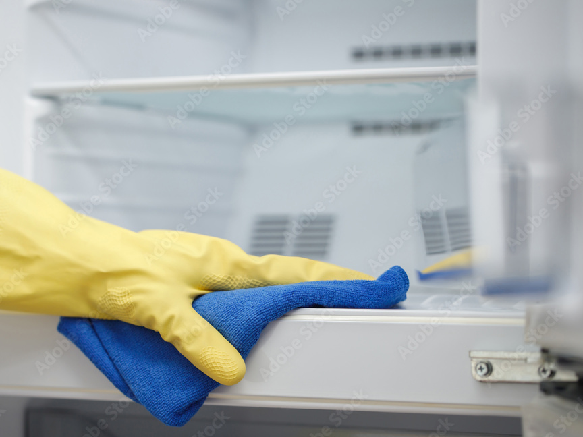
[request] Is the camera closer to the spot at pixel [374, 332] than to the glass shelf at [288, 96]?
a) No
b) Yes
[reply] b
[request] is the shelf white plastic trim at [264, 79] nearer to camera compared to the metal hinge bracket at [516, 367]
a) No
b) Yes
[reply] a
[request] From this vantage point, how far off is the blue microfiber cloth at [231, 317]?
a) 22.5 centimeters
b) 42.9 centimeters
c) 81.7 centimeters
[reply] b
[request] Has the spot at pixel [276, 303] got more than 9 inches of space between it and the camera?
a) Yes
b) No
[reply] a
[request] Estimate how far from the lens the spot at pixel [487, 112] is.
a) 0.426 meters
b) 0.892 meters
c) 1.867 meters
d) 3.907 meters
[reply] a
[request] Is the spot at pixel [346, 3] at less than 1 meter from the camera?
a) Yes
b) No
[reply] a
